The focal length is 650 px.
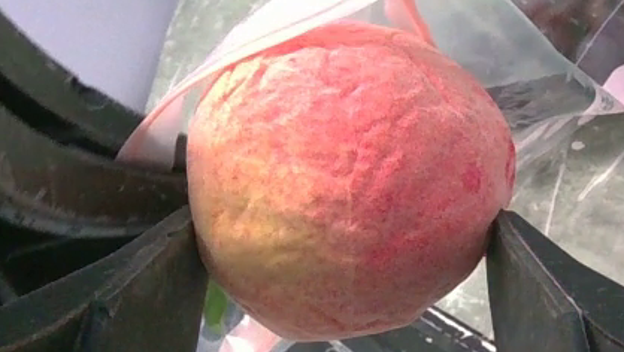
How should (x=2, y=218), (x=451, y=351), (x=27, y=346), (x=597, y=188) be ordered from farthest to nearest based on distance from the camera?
(x=451, y=351)
(x=597, y=188)
(x=2, y=218)
(x=27, y=346)

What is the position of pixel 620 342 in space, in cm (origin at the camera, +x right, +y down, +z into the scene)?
(3.3, 1.8, 6.8)

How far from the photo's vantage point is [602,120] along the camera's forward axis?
367 mm

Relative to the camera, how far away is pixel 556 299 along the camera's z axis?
8.9 centimetres

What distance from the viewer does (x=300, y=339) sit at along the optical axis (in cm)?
13.7

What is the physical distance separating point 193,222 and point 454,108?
5.7 cm

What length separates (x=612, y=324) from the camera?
0.08m

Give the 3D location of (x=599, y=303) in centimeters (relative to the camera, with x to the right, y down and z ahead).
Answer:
(3.9, 1.7, 8.4)

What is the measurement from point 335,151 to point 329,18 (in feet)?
0.11

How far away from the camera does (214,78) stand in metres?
0.15

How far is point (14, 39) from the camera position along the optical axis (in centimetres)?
13.3

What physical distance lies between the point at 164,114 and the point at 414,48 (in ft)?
0.20

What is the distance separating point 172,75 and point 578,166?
0.55 m

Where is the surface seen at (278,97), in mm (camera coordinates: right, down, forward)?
(-6, -15, 124)

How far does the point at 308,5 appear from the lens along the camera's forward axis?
5.41 inches

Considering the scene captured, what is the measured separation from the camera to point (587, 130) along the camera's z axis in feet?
1.23

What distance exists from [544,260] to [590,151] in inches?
11.72

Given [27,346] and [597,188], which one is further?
[597,188]

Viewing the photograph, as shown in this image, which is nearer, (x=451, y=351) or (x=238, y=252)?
(x=238, y=252)

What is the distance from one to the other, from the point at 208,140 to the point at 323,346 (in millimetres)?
419

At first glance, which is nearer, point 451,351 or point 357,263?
point 357,263

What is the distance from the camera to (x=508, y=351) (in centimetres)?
12.2

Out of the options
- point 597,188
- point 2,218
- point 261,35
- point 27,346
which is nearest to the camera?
point 27,346
